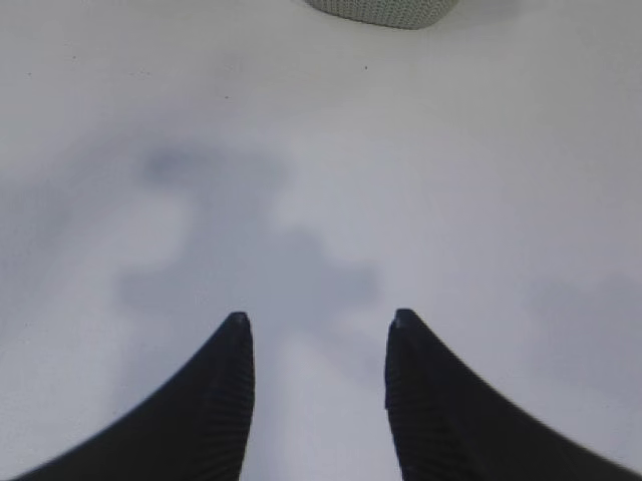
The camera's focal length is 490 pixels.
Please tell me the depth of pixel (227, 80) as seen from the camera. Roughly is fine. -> Around 0.37 m.
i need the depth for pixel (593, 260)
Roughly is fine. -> Around 0.34 m.
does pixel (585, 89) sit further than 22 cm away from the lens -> Yes.
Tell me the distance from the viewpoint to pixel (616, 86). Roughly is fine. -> Around 0.39 m.
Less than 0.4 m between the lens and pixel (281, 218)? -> Yes.
